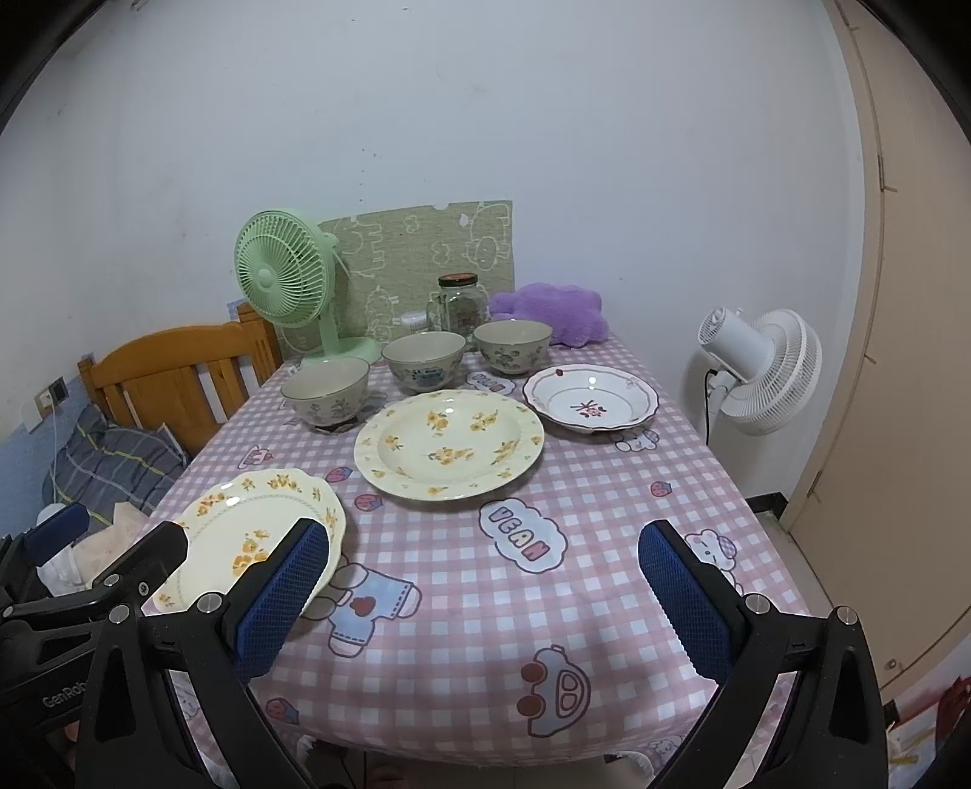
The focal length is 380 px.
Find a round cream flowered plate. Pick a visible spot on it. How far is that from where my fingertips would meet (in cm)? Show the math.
Where the fingertips would meet: at (485, 519), depth ≈ 12.9 cm
Round cream flowered plate: at (449, 443), depth ≈ 43.6 cm
Forward = object depth − fingertip depth = 43.6 − 12.9 = 30.7 cm
Right of the fingertips ≈ -3.9 cm
Down from the fingertips ≈ -0.4 cm
Distance = √(forward² + right² + down²) = √(30.7² + (-3.9)² + (-0.4)²) = 30.9 cm
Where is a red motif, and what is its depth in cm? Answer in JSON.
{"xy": [593, 411], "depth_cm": 48.0}
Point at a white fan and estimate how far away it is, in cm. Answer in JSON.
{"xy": [759, 371], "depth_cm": 59.7}
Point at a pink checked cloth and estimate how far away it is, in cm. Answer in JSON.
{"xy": [607, 486], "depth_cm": 36.3}
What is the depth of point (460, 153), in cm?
59.4
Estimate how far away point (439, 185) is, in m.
0.63
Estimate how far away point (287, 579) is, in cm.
8.0
